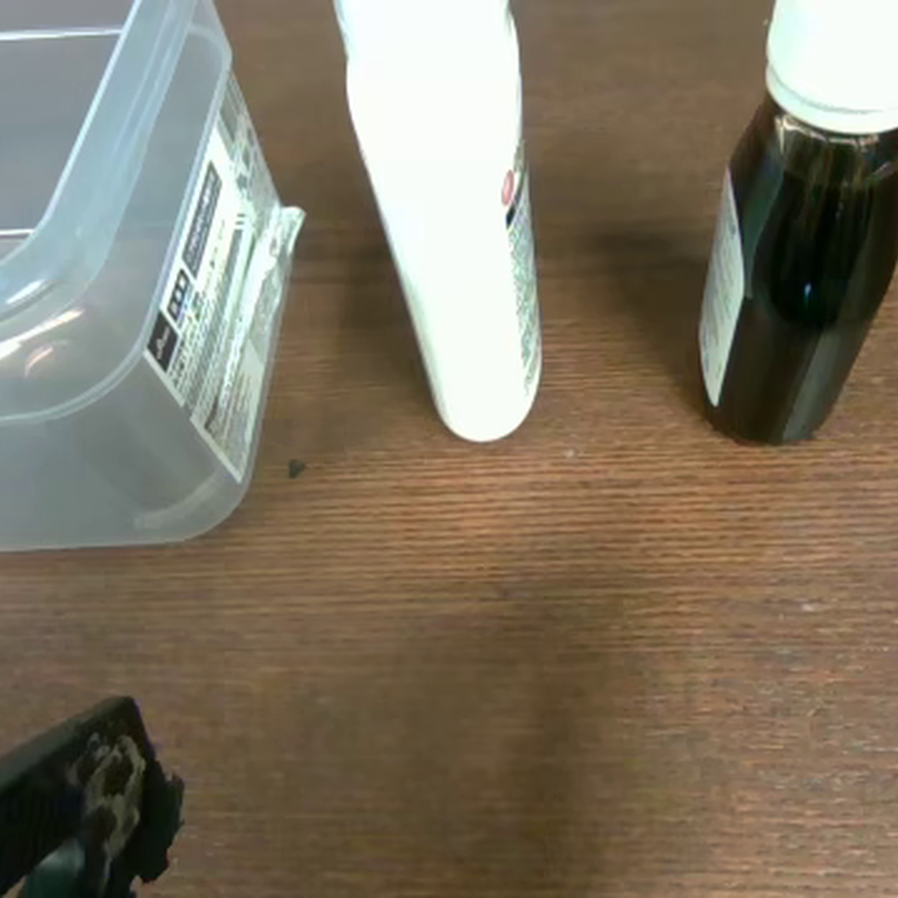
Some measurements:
Input: Does aligning the hand with the dark bottle at pixel <819, 173> involve moving right? Return a boolean.
Output: true
Input: How long is a straight line from the fingertips to the white cap at pixel <861, 51> (millimeters)?
Output: 114 millimeters
Input: does the gripper need to shift left to line up with the white bottle at pixel <435, 66>
Return a boolean.
Output: true
Input: 40 millimeters forward along the gripper axis — would that still leave it short of the dark bottle at pixel <819, 173>? Return a boolean.
Output: true
